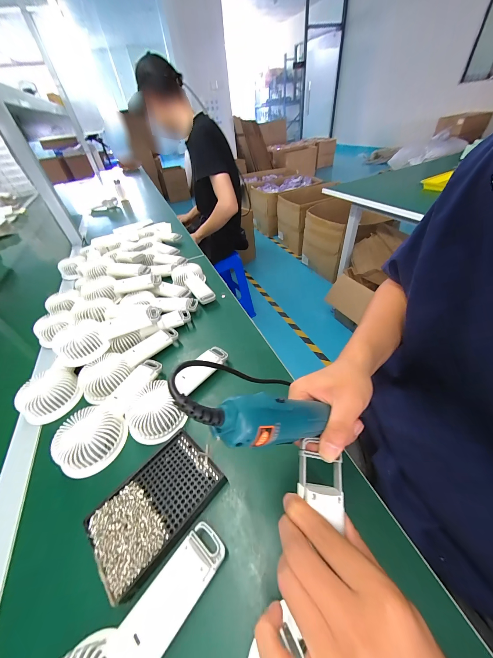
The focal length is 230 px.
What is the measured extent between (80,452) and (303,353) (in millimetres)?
1355

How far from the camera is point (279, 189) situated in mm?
2379

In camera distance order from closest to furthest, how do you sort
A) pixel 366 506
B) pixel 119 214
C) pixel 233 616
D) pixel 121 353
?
pixel 233 616 → pixel 366 506 → pixel 121 353 → pixel 119 214

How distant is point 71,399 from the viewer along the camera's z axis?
383 millimetres

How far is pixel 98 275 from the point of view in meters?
0.582

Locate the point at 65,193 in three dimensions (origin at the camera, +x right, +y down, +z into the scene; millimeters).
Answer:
(-1672, -1251, 2135)

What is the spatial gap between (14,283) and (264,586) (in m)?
1.947

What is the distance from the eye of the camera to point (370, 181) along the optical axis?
3.983 feet

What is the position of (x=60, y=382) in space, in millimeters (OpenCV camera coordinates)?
(-312, 90, 387)

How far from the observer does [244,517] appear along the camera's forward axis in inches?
10.30

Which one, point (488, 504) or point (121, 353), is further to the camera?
point (121, 353)

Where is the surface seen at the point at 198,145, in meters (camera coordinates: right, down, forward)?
(-0.208, -0.791, 1.001)

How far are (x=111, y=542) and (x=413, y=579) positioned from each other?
30.1 centimetres

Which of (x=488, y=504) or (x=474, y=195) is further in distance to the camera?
(x=488, y=504)

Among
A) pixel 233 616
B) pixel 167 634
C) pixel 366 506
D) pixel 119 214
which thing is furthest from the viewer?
pixel 119 214

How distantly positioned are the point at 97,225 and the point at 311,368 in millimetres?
1420

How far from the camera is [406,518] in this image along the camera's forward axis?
29.2cm

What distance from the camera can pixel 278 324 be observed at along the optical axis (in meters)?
1.601

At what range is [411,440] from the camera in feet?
1.106

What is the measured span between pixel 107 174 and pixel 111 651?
2.695 metres

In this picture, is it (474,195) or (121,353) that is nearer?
(474,195)

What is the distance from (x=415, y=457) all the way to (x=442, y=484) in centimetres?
3.7

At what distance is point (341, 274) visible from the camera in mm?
1333
